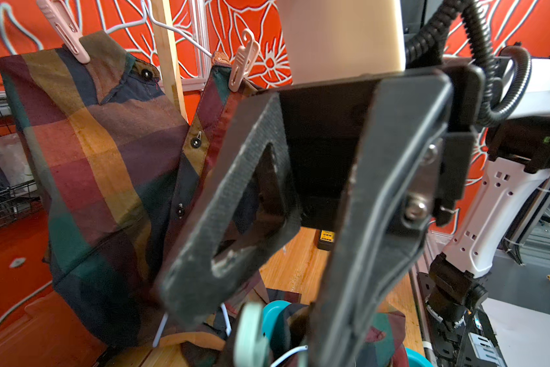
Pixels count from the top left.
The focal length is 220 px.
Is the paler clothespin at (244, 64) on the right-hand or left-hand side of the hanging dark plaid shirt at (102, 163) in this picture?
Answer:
right
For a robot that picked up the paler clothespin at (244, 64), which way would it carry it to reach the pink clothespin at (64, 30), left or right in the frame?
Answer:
left
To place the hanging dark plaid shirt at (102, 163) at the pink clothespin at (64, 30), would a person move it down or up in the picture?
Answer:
up
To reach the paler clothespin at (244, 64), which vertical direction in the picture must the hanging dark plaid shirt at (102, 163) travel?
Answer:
up
